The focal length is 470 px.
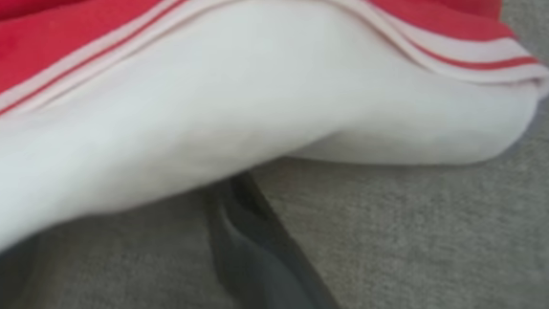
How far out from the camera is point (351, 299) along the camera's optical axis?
0.085m

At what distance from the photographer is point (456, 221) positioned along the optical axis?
97mm

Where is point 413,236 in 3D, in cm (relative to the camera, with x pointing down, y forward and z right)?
(1.4, 9.3, 2.3)

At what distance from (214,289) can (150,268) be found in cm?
1.1

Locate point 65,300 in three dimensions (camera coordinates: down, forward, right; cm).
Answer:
(2.5, 7.5, -3.4)

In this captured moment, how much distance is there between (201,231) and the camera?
86 mm

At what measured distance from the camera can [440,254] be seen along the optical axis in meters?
0.093

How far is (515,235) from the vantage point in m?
0.098

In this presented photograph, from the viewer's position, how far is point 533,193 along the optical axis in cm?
10.3

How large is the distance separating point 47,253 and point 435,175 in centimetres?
7.4

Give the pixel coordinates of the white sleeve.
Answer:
(150, 126)

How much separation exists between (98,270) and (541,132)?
92 millimetres

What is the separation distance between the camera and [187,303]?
0.259 ft

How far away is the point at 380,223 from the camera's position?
9.3 cm
